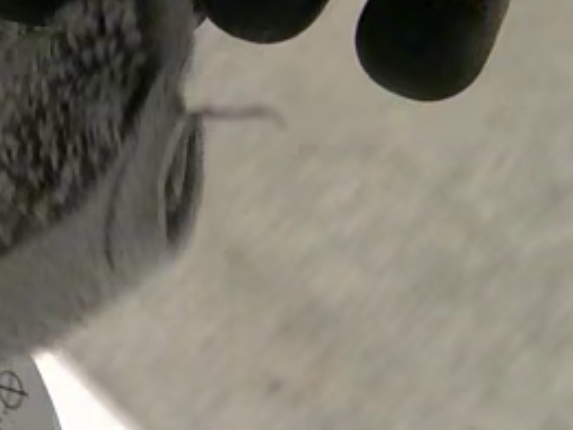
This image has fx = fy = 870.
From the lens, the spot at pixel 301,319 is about 27.1 inches away.
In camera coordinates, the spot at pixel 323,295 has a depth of 27.0 inches.
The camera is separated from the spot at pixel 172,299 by 27.4 inches.
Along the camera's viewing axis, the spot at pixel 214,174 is 26.7 inches out.
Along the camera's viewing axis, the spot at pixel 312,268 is 26.9 inches out.
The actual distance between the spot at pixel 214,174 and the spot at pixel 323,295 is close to 4.9 inches.
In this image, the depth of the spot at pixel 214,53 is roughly 26.1 inches.
